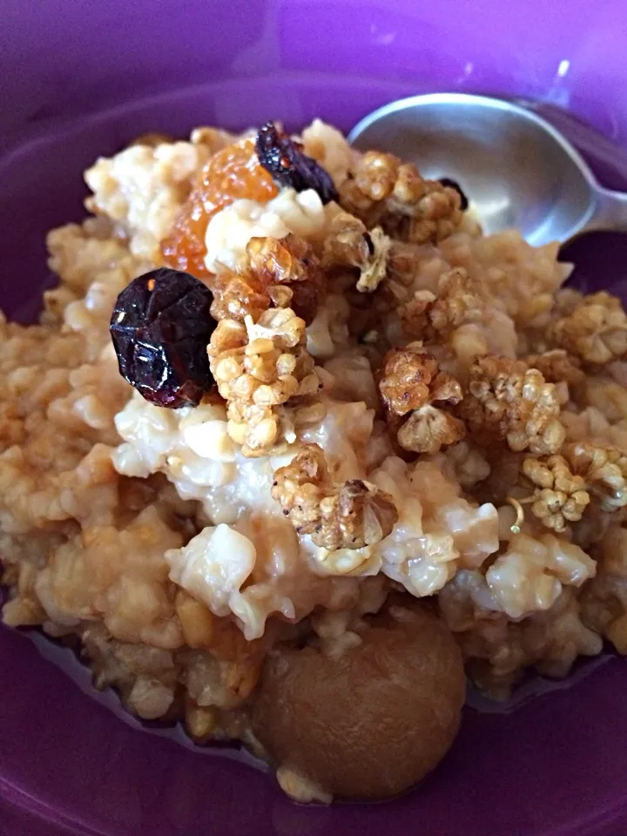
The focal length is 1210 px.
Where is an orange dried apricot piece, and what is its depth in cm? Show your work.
Pixel: (212, 198)
Edge pixels: (168, 265), (253, 141)
Size in the image = √((253 - 168)² + (265 - 141)²) = 150 px
Physical size ≈ 1.9 cm
Depth = focal length · physical size / size in the image = 1210 · 1.9 / 150 = 15.3 cm
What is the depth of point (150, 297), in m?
0.137
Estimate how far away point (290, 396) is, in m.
0.130
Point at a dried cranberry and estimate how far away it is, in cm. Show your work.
Pixel: (164, 337)
Edge pixels: (157, 271), (172, 407)
Size in the image = √((172 - 157)² + (407 - 271)²) = 137 px
Physical size ≈ 1.6 cm
Depth = focal length · physical size / size in the image = 1210 · 1.6 / 137 = 14.1 cm
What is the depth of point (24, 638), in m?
0.145
